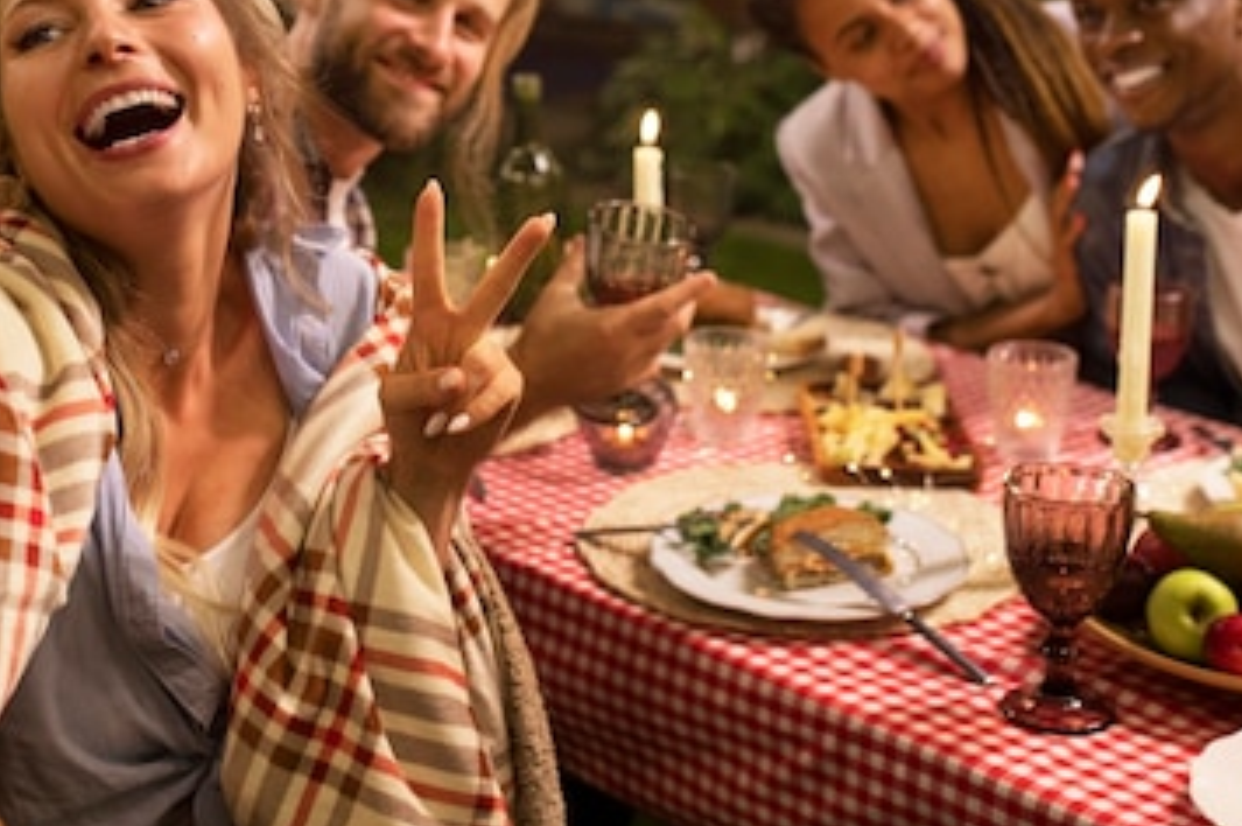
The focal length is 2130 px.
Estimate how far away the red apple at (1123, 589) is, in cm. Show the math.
Edges: (1144, 560), (1109, 620)
Actual size ≈ 5.6 cm
Apparent size = √((1144 − 1109)² + (620 − 560)²) = 69 px
Distance = focal length × actual size ÷ apparent size = 2130 × 5.6 ÷ 69 = 172.9 cm
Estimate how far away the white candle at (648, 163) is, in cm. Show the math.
Edges: (648, 107), (648, 207)
Actual size ≈ 9.7 cm
Apparent size = 207 − 107 = 100 px
Distance = focal length × actual size ÷ apparent size = 2130 × 9.7 ÷ 100 = 206.6 cm
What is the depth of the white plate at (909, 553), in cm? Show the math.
Edges: (644, 553), (972, 567)
Actual size ≈ 28.3 cm
Apparent size = √((972 − 644)² + (567 − 553)²) = 328 px
Distance = focal length × actual size ÷ apparent size = 2130 × 28.3 ÷ 328 = 183.8 cm
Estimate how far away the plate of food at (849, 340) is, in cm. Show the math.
Edges: (767, 346), (930, 350)
Actual size ≈ 19.4 cm
Apparent size = √((930 − 767)² + (350 − 346)²) = 163 px
Distance = focal length × actual size ÷ apparent size = 2130 × 19.4 ÷ 163 = 253.5 cm
